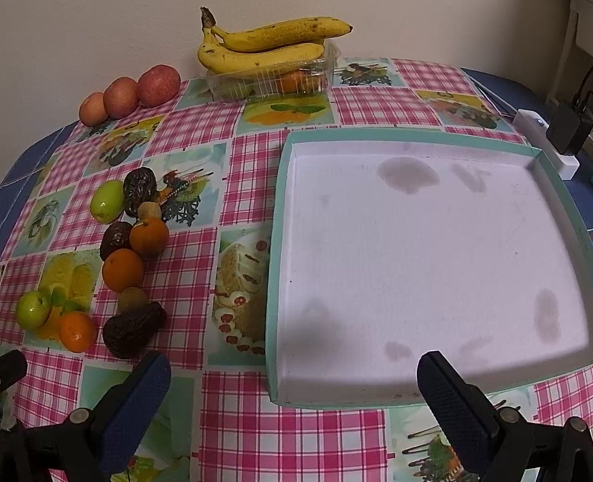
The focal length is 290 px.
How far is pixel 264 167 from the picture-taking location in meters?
0.286

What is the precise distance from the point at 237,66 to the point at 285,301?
0.982 ft

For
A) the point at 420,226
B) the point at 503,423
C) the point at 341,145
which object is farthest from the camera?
the point at 341,145

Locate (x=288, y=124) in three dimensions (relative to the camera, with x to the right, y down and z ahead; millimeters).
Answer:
(-8, -133, 314)

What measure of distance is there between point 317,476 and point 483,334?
14.8 cm

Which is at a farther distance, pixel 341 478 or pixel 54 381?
pixel 54 381

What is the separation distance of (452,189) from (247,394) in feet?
0.801

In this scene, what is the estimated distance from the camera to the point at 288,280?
0.209 m

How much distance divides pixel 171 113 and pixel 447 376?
46.7 centimetres

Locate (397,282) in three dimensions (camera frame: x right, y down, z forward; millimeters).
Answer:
(73, 29, 199)

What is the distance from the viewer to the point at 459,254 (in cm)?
20.5

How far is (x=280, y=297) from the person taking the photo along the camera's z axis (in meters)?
0.186

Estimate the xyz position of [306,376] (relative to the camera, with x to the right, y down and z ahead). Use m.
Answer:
(0.007, 0.086, 0.171)

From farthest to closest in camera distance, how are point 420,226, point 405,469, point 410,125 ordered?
point 410,125 → point 420,226 → point 405,469

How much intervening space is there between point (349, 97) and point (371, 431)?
14.53 inches

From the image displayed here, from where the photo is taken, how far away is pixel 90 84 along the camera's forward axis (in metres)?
0.439

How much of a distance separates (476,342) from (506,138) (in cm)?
26.7

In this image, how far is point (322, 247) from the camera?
0.726 ft

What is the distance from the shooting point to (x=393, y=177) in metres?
0.255

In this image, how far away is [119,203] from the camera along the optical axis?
265mm

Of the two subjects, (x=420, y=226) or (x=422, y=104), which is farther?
(x=422, y=104)

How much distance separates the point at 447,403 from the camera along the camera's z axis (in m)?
0.072

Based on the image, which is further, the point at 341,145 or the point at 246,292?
the point at 341,145
